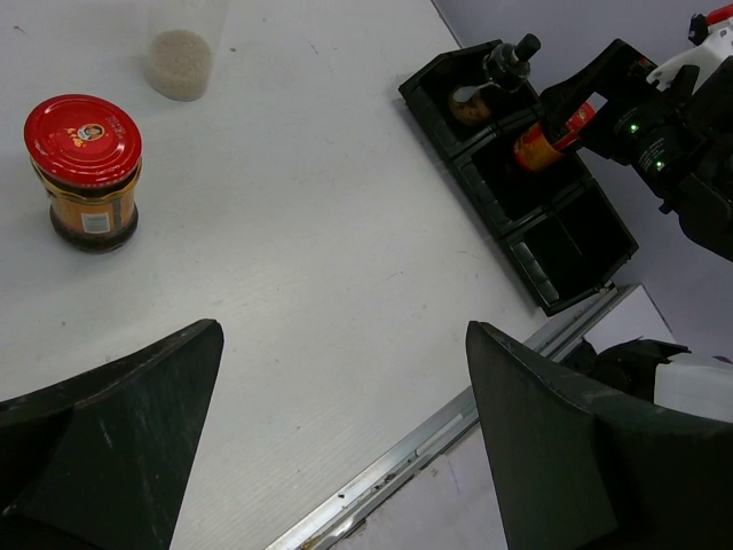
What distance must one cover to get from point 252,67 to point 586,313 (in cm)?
57.5

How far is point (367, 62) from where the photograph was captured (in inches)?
24.45

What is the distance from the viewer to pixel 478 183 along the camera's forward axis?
1.930 ft

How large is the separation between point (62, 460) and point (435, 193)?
0.567m

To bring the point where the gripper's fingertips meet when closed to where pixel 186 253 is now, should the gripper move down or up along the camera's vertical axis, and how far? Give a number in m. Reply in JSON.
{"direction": "up", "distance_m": 0.041}

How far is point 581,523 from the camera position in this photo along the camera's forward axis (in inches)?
2.95

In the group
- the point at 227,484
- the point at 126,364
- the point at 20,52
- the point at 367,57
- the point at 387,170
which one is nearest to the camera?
the point at 126,364

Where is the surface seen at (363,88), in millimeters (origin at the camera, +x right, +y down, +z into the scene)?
(8, -256, 602)

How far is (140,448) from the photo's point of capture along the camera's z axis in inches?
3.74

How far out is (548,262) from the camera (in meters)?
0.637

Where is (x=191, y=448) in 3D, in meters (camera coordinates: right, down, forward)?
(-0.046, 0.047, 0.125)

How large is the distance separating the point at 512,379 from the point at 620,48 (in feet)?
1.598

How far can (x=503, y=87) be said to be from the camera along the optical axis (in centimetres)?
59.4

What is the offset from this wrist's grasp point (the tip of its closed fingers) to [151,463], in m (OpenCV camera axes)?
(-0.041, 0.025, -0.049)

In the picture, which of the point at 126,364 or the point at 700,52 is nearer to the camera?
the point at 126,364

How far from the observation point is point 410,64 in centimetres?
66.1

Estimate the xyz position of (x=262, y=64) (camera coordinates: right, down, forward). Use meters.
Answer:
(-0.115, -0.259, 0.539)

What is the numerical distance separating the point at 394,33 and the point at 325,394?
0.538 metres

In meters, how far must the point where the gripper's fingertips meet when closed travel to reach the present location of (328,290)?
0.333

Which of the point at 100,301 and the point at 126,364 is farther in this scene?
the point at 100,301

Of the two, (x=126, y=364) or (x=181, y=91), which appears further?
(x=181, y=91)

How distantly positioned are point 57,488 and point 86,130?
11.18 inches

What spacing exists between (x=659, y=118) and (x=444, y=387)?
353 mm

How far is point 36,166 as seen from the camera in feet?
0.941

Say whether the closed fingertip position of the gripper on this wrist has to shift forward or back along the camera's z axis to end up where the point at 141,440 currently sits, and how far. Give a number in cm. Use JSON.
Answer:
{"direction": "back", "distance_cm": 5.4}

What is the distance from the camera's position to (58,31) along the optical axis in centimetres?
44.0

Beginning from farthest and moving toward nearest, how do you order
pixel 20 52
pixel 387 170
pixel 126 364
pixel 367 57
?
pixel 367 57
pixel 387 170
pixel 20 52
pixel 126 364
